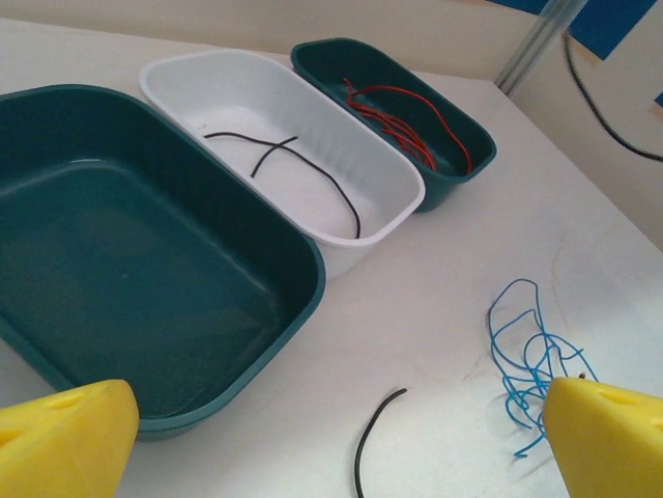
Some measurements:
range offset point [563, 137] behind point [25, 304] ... 52.0 centimetres
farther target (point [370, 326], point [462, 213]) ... Point [462, 213]
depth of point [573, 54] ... 73.4 centimetres
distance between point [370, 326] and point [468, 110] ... 49.2 centimetres
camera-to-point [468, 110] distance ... 67.5 centimetres
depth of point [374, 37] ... 62.9 centimetres
